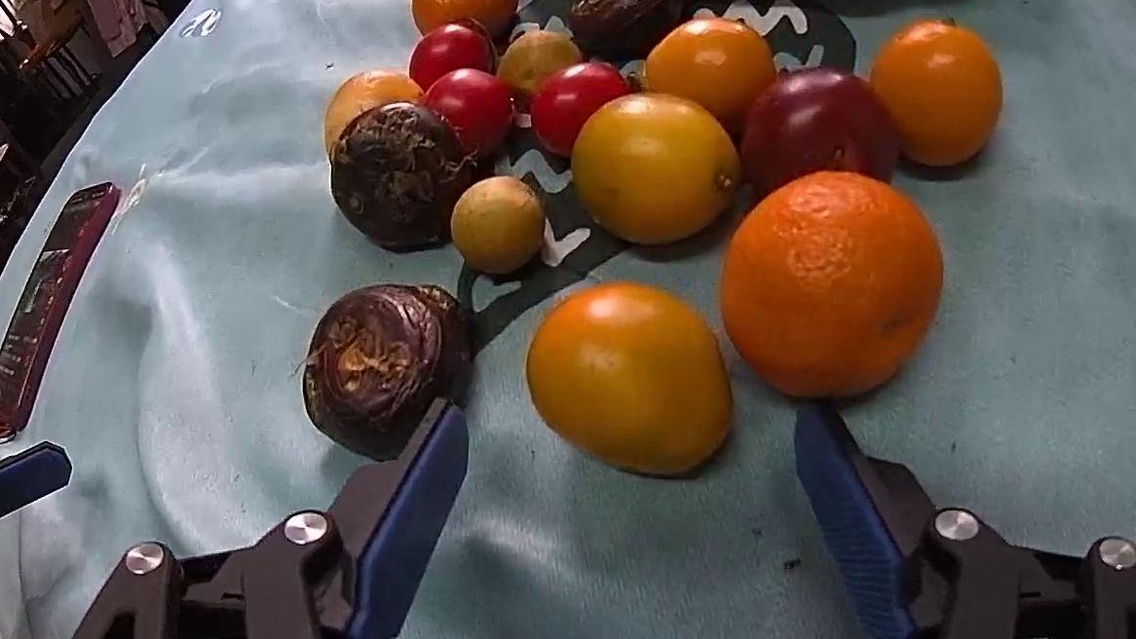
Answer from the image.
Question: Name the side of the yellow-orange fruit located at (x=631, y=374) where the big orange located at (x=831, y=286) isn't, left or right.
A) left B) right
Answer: A

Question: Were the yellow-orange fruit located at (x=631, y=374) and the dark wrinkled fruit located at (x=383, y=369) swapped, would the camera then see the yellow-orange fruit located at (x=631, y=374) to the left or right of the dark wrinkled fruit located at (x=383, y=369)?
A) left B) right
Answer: A

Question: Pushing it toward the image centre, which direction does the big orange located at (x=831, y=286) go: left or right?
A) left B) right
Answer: A

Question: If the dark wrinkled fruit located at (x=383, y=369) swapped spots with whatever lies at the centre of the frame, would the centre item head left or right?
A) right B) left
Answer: B

